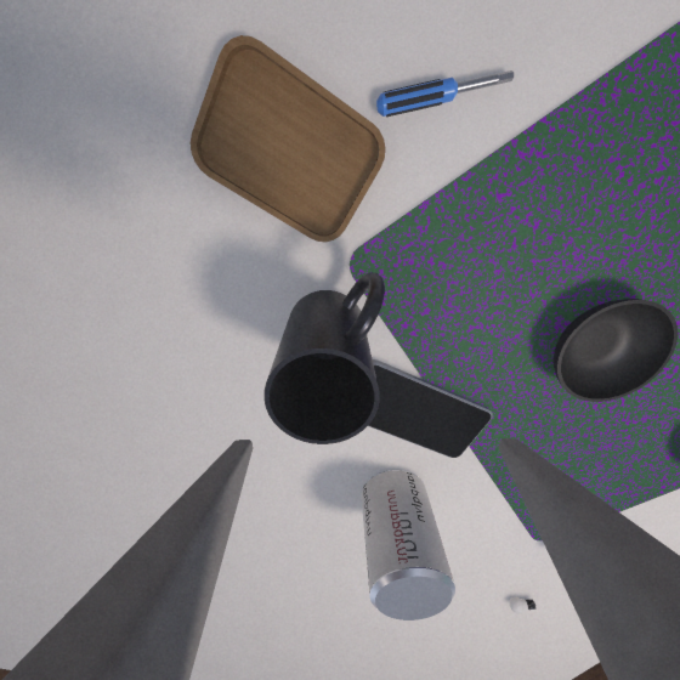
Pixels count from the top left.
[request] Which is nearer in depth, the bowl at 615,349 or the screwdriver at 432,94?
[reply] the screwdriver
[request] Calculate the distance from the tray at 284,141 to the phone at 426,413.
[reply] 260 mm
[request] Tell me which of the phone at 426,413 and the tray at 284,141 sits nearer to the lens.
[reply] the tray
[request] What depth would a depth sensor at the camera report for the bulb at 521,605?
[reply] 458 mm
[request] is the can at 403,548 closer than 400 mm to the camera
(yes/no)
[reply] yes
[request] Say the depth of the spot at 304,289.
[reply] 275 mm
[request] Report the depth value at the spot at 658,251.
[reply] 264 mm
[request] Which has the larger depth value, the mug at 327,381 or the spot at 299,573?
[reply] the spot at 299,573
